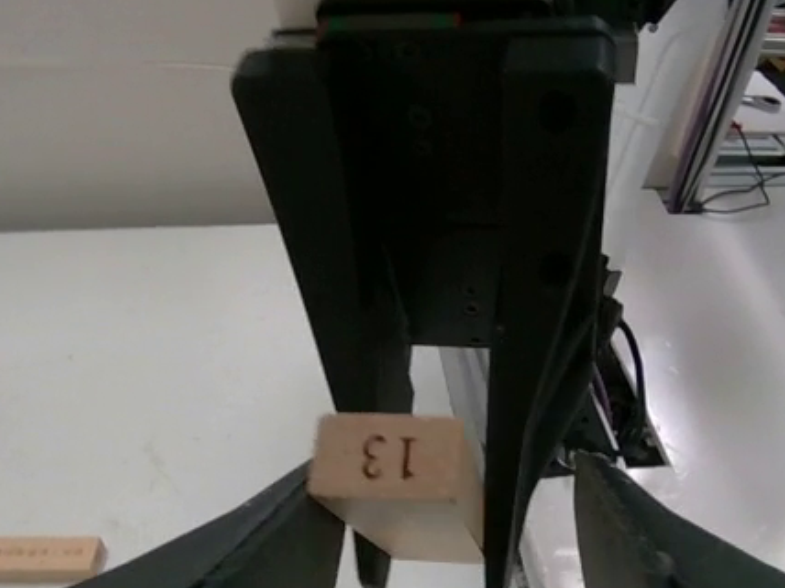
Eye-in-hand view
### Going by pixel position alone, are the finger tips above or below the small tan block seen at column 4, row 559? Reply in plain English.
In the 2D image, the finger tips are above the small tan block seen at column 4, row 559.

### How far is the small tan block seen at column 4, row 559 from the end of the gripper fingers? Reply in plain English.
The small tan block seen at column 4, row 559 is located 17.2 inches from the end effector's fingertips.

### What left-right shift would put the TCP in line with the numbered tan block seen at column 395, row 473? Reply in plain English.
Taken left-right from the claw, the numbered tan block seen at column 395, row 473 is located 0.4 inches to the left.

